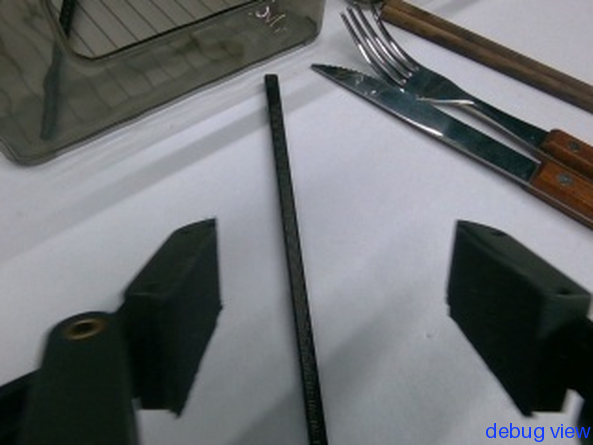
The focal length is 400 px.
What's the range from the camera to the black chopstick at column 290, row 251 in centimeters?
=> About 13.9 cm
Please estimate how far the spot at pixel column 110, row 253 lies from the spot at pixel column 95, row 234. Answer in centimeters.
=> About 0.9 cm
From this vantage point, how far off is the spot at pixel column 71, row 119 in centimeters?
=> About 14.4 cm
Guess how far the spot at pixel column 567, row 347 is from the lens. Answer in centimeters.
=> About 6.6 cm
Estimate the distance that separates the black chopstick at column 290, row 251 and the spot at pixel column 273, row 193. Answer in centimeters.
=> About 2.5 cm
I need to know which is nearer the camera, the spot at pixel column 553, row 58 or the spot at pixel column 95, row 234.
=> The spot at pixel column 95, row 234
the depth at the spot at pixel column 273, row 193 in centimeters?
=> About 15.2 cm
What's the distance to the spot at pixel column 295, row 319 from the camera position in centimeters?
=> About 12.8 cm
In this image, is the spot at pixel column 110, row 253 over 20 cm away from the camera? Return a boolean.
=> False
